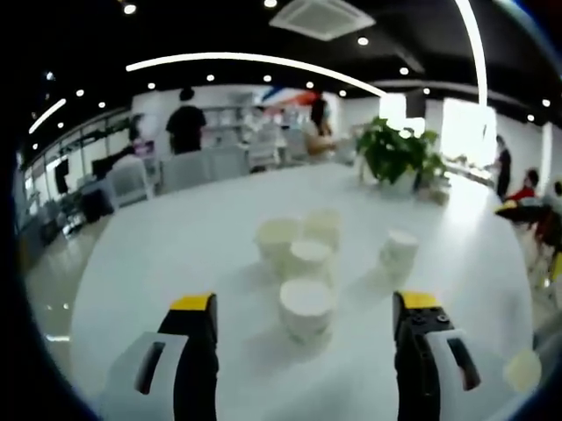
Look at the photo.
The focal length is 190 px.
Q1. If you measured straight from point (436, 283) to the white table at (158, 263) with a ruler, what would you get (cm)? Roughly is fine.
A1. Approximately 54cm.

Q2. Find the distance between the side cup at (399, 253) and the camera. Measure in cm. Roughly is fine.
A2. Around 24cm.

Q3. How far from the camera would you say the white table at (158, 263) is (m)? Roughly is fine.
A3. 0.29m from the camera.

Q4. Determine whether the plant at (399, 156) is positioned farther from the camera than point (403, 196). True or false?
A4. false

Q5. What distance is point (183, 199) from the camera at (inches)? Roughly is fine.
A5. 25in, roughly.

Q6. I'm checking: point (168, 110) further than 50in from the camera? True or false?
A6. true

